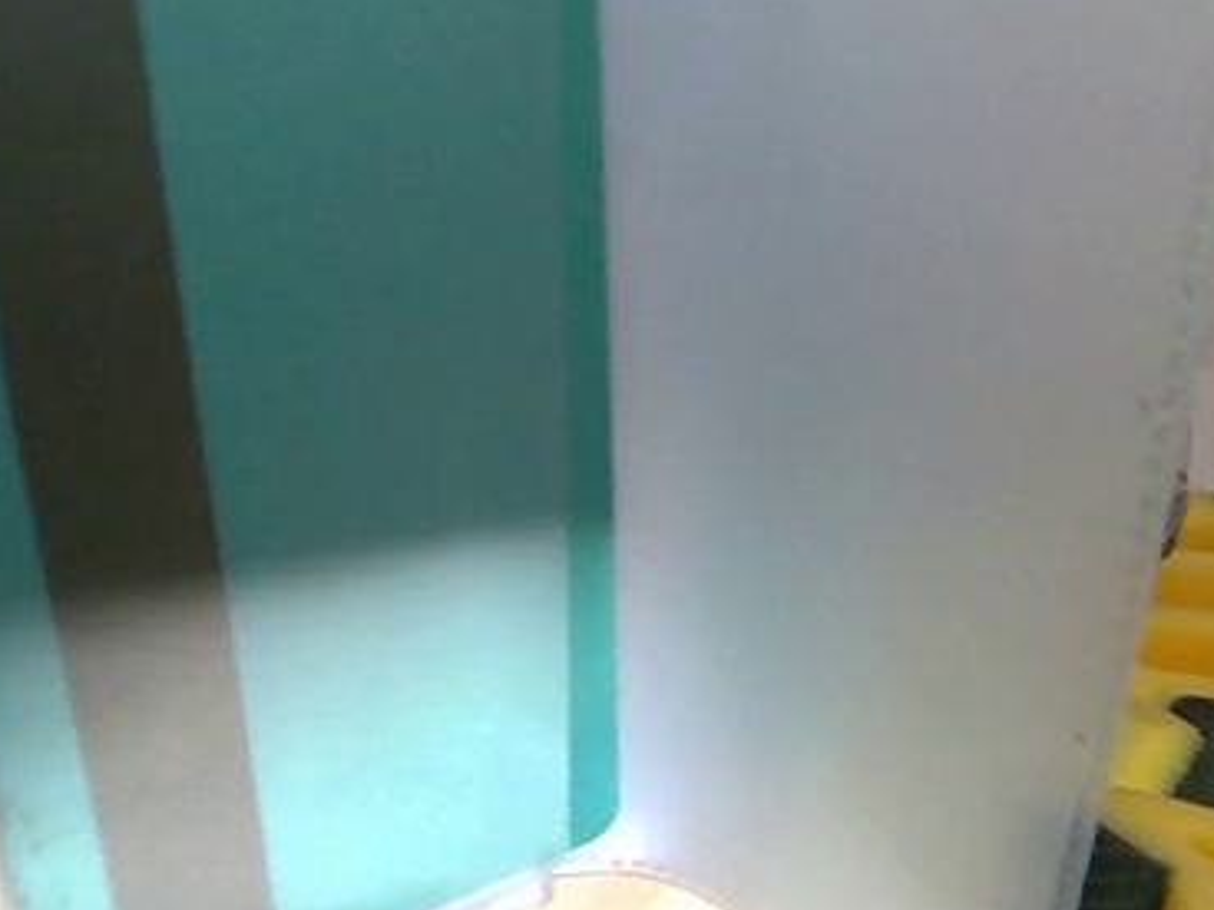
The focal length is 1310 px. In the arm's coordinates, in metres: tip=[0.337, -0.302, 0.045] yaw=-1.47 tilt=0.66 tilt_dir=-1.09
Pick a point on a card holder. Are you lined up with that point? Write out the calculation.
Card holder: at (891, 190)
Where the gripper would land if lowered straight down: (359, 740)
Offset right in the picture ≈ 0.021 m
Offset up in the picture ≈ 0.047 m
Picture right, in the arm's axes = (cos(yaw), sin(yaw)) = (cos(-1.47), sin(-1.47)) = (0.101, -0.995)
Picture up, in the arm's axes = (-sin(yaw), cos(yaw)) = (0.995, 0.101)
Move = offset right × picture right + offset up × picture up = 0.021 × (0.101, -0.995) + 0.047 × (0.995, 0.101) = (0.049, -0.016) m
Goal = tip + move = (0.337, -0.302) + (0.049, -0.016) = (0.386, -0.318) m
Distance to move = √(0.049² + (-0.016)²) = 0.052 m
Lined up (within 0.02 m)? 0.052 ≥ 0.02, so no
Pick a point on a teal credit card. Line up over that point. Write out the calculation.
Teal credit card: at (229, 200)
Where the gripper would land if lowered straight down: (359, 740)
Offset right in the picture ≈ -0.010 m
Offset up in the picture ≈ 0.045 m
Picture right, in the arm's axes = (cos(yaw), sin(yaw)) = (cos(-1.47), sin(-1.47)) = (0.101, -0.995)
Picture up, in the arm's axes = (-sin(yaw), cos(yaw)) = (0.995, 0.101)
Move = offset right × picture right + offset up × picture up = -0.010 × (0.101, -0.995) + 0.045 × (0.995, 0.101) = (0.044, 0.014) m
Goal = tip + move = (0.337, -0.302) + (0.044, 0.014) = (0.381, -0.288) m
Distance to move = √(0.044² + 0.014²) = 0.046 m
Already lined up (within 0.02 m)? 0.046 ≥ 0.02, so no
